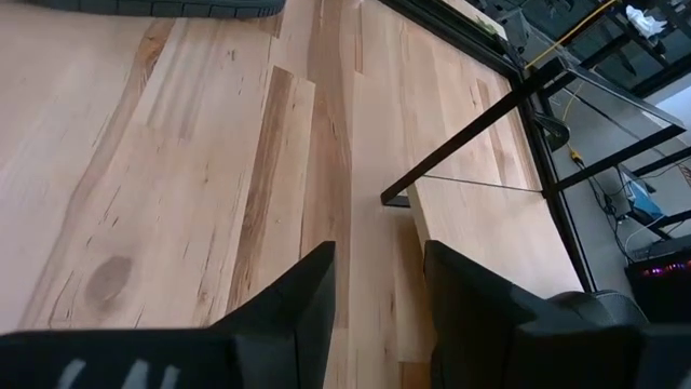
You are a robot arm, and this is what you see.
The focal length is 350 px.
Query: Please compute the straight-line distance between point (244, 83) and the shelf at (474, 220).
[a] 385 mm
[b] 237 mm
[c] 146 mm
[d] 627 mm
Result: b
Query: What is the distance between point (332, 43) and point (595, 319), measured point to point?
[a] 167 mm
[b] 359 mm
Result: b
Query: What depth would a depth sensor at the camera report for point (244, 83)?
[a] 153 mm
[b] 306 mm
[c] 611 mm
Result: b
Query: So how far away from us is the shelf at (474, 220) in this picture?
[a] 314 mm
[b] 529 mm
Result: a
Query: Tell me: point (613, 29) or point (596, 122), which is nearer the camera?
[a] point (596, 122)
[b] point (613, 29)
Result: b
